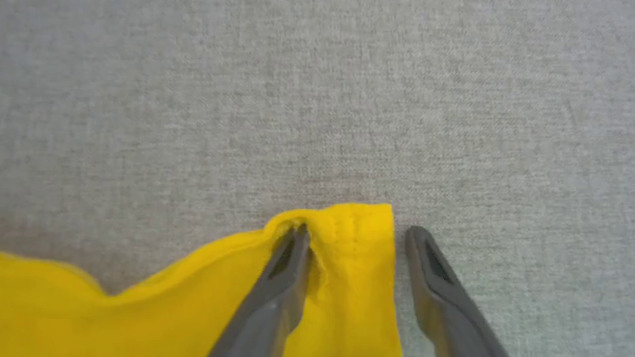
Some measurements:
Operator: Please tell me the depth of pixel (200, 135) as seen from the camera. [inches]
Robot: about 4.1 in
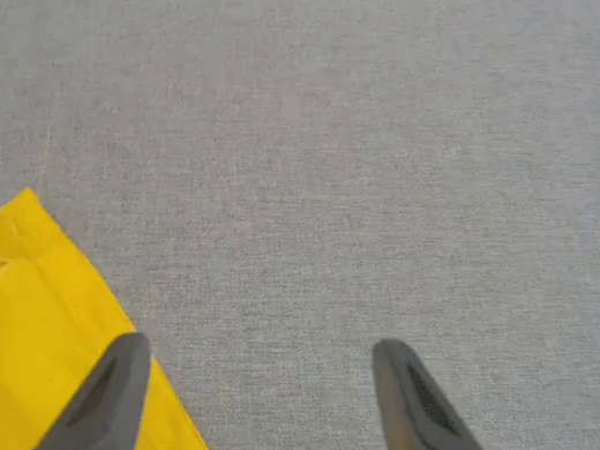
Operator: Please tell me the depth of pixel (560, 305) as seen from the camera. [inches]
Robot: about 9.9 in
